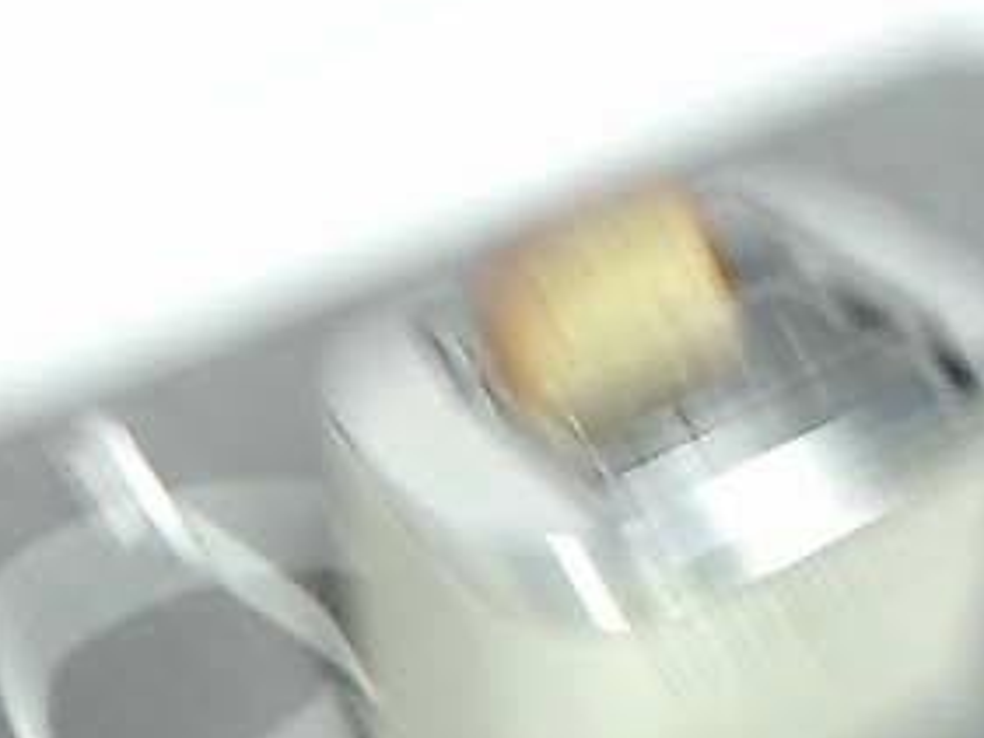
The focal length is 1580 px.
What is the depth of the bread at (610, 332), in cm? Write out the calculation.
True span ~ 7.2 cm
Edges: (561, 223), (645, 407)
Apparent span = sqrt((645 - 561)**2 + (407 - 223)**2) = 202 px
Distance = focal length * true span / apparent span = 1580 * 7.2 / 202 = 56.3 cm
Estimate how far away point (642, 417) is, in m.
0.555
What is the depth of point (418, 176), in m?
1.003
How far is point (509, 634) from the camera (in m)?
0.518
